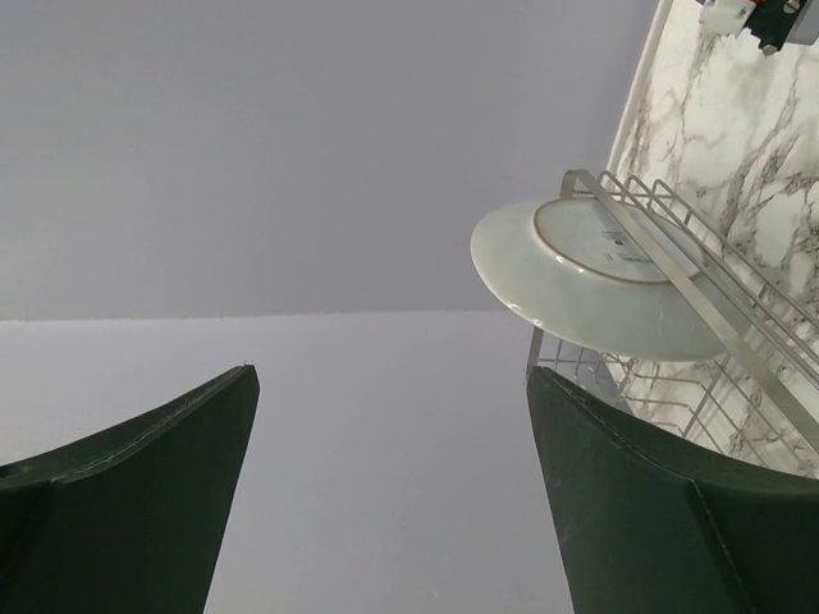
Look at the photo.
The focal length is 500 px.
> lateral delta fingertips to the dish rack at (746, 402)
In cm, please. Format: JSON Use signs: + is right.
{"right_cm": 28.4}
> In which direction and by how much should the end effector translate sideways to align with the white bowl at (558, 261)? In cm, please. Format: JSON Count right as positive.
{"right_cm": 10.8}
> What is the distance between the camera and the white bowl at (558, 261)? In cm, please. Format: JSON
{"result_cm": 34.9}
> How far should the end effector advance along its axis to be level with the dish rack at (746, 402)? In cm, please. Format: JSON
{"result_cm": 12.6}
